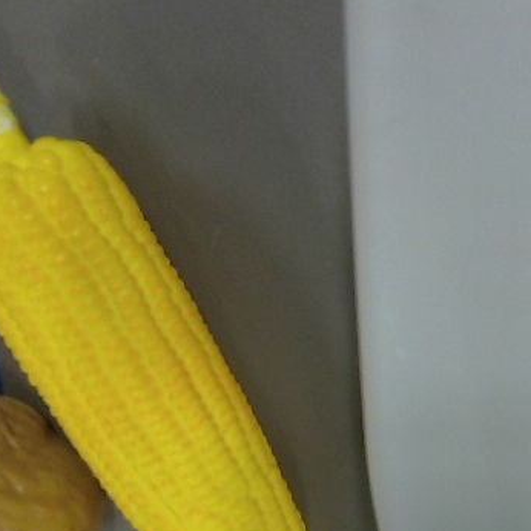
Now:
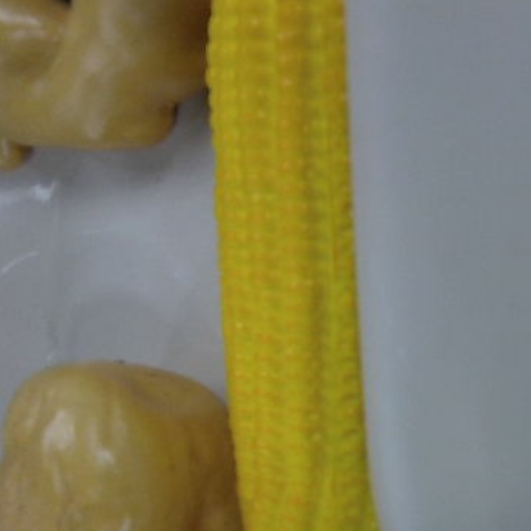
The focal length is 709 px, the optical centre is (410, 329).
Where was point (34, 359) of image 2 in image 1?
out of view
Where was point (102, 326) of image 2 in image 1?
out of view
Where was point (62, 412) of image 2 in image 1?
out of view
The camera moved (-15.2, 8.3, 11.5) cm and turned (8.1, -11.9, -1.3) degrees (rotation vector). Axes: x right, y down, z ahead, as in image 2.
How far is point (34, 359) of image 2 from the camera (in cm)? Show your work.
Same point in image 1: out of view, so can't triangulate
Depth ≈ 21.3 cm
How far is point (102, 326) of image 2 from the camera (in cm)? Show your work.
Same point in image 1: out of view, so can't triangulate
Depth ≈ 20.2 cm
